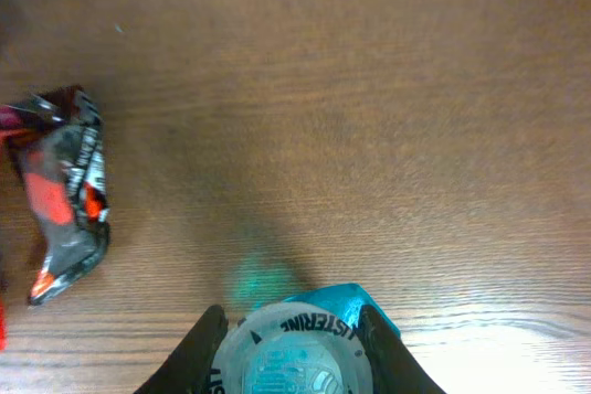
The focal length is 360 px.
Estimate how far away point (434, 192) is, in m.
0.25
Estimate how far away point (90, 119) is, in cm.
24.1
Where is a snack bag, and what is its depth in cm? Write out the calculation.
Pixel: (56, 151)
Opposite edges: (40, 95), (78, 277)
Apparent span = sqrt((78 - 40)^2 + (277 - 95)^2) = 186 px
True span ≈ 12.6 cm
Depth = focal length * true span / apparent span = 360 * 12.6 / 186 = 24.4 cm
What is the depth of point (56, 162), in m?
0.23
